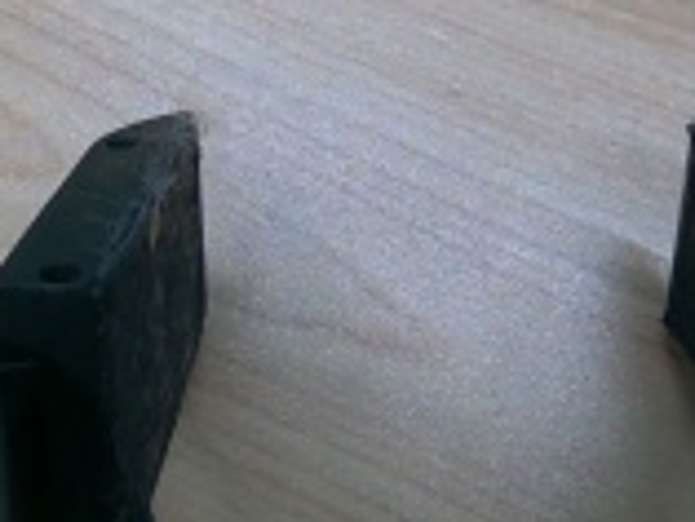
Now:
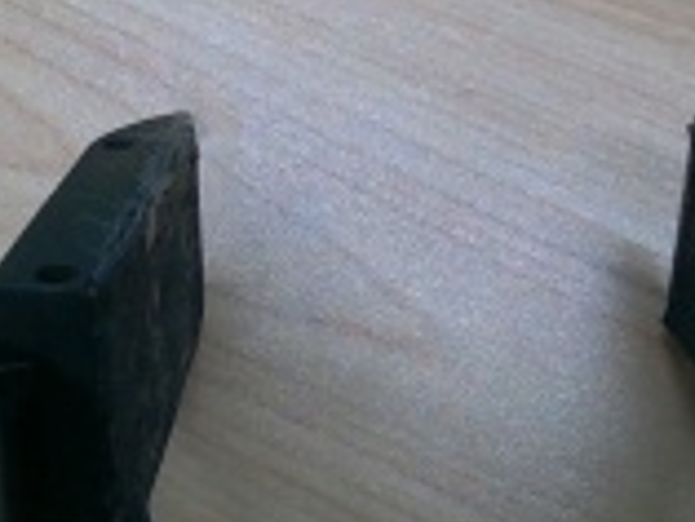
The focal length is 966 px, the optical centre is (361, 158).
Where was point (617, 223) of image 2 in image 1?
[605, 223]
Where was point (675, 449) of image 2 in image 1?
[663, 448]
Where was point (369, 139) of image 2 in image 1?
[356, 141]
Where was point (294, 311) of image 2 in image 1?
[282, 314]
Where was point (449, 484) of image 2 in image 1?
[438, 486]
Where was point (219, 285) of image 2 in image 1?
[209, 288]
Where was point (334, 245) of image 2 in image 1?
[321, 247]
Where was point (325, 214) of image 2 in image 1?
[312, 216]
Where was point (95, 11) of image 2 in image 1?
[80, 15]
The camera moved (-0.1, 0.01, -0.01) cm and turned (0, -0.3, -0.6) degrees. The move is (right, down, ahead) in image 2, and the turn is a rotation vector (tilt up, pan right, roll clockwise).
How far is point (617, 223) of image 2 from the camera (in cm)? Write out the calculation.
In image 1: (605, 223)
Lens distortion: small
With the camera's turn undone = (605, 223) rotated by (0, 0.3, 0.6) degrees = (610, 226)
Shift in x = 610 - 617 = -7 px, too small to triangulate
Estimated depth ≈ 11.3 cm
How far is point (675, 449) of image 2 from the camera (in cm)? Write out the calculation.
In image 1: (663, 448)
Lens distortion: small
With the camera's turn undone = (663, 448) rotated by (0, 0.3, 0.6) degrees = (666, 452)
Shift in x = 666 - 675 = -9 px, too small to triangulate
Estimated depth ≈ 10.1 cm
